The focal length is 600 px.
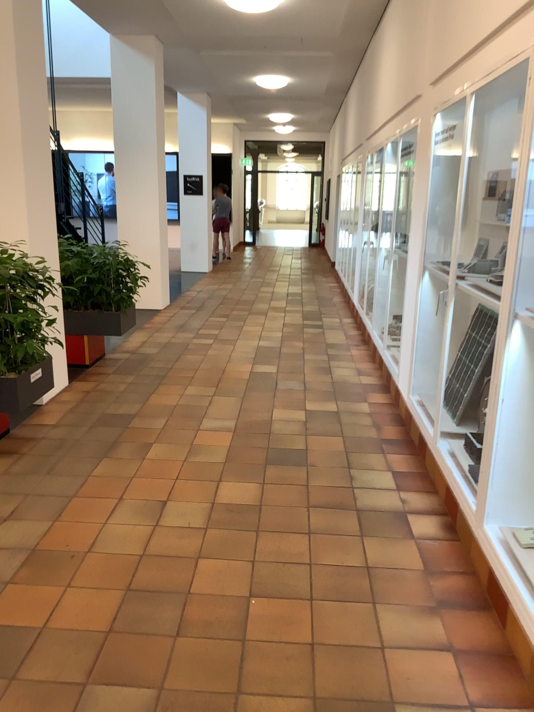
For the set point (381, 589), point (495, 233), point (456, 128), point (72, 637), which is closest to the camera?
point (72, 637)

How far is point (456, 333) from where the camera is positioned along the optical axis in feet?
10.8

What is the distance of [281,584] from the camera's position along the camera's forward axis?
8.20ft

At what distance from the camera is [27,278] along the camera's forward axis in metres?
3.45

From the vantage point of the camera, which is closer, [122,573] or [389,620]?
[389,620]

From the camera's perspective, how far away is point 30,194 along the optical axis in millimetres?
4336

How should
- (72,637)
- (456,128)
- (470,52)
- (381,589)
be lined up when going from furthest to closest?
(456,128), (470,52), (381,589), (72,637)

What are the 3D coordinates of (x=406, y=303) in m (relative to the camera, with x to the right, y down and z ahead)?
(1.08, -0.35, 4.61)

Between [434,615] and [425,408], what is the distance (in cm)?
168

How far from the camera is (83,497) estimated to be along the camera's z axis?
3.15 meters

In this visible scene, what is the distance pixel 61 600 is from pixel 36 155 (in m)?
3.22

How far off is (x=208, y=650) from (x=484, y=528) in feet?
4.29

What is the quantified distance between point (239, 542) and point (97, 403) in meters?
2.12

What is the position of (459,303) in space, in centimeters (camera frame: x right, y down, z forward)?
(107, -25, 331)

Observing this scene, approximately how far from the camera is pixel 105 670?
6.63ft

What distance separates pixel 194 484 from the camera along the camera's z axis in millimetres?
3352

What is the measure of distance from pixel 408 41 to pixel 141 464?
11.7 ft

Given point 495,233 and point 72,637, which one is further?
point 495,233

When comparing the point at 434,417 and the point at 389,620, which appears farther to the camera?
the point at 434,417

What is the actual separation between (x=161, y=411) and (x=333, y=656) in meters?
2.56

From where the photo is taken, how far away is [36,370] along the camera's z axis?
12.1 ft

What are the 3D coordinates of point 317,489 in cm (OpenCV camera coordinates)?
(29, 79, 332)

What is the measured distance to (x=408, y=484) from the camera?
340 centimetres
